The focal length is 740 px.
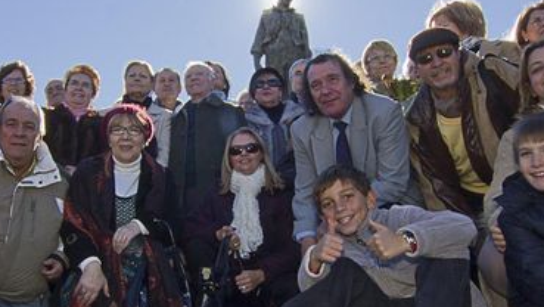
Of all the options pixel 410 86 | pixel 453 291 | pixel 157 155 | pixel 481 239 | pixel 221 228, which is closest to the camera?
pixel 453 291

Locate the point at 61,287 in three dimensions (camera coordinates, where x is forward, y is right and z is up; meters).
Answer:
(4.99, -1.45, -0.92)

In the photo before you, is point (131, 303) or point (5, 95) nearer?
point (131, 303)

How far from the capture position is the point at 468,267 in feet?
13.1

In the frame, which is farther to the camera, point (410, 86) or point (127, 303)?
point (410, 86)

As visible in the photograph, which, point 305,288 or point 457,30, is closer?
point 305,288

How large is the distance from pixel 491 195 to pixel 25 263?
3.10 m

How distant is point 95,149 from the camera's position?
6.87 meters

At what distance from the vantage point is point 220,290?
5287 millimetres

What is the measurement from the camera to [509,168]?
177 inches

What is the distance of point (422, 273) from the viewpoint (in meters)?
3.96

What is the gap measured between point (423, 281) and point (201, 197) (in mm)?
2736

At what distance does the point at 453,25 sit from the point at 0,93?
14.0 feet

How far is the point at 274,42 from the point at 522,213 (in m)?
8.31

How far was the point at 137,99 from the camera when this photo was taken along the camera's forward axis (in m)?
7.58

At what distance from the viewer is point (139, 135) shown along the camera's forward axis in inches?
220

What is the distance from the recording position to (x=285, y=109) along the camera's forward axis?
717 centimetres

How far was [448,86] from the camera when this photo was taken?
5.22 m

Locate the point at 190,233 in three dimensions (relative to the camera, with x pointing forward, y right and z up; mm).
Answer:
(5669, -627, -616)

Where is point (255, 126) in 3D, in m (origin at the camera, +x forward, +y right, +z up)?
(7.08, -0.16, 0.26)

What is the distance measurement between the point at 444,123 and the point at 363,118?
56 centimetres

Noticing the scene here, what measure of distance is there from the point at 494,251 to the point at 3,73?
16.4ft

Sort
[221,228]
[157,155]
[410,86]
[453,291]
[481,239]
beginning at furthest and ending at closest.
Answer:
[410,86] > [157,155] > [221,228] > [481,239] > [453,291]
